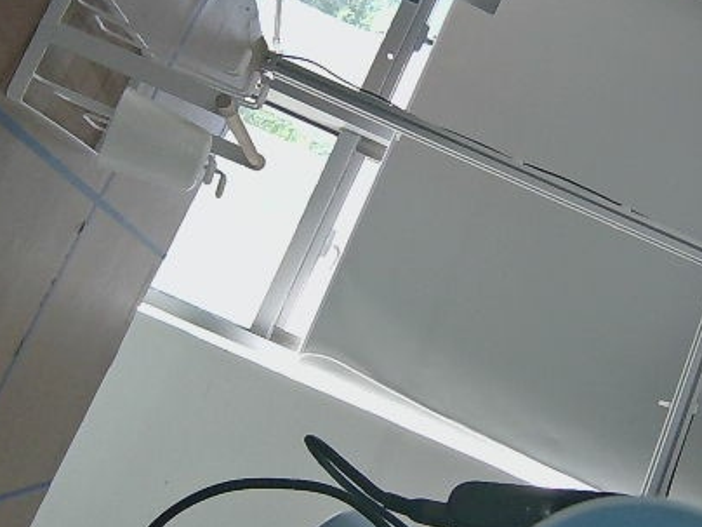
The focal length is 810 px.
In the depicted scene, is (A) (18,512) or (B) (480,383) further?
(B) (480,383)

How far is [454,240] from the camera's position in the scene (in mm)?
2587

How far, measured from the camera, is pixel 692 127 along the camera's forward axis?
8.755 feet

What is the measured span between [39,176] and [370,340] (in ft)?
5.926

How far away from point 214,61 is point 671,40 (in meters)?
2.042

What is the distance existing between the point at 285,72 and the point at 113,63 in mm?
757

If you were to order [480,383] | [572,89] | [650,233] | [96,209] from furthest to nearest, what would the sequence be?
[572,89] > [480,383] > [650,233] > [96,209]

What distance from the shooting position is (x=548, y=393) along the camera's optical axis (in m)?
2.523

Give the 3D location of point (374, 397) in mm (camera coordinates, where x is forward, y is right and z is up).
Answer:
(2538, 74, -420)

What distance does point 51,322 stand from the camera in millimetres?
1015

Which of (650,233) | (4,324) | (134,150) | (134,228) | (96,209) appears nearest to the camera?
(134,150)

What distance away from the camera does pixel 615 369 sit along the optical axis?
99.77 inches

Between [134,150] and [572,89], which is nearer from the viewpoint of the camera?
[134,150]

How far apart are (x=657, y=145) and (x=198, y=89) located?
7.581ft

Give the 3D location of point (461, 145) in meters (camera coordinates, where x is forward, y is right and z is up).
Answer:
(1.405, 0.193, 0.207)

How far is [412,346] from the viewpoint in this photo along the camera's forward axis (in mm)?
2545

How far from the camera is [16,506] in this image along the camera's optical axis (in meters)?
1.198

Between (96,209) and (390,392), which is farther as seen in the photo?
(390,392)

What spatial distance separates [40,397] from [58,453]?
8.80 inches

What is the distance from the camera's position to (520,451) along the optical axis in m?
2.509

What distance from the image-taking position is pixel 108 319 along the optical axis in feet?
4.038

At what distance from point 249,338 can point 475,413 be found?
76.8 cm

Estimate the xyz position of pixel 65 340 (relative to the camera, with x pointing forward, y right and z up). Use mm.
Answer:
(1087, -374, -100)
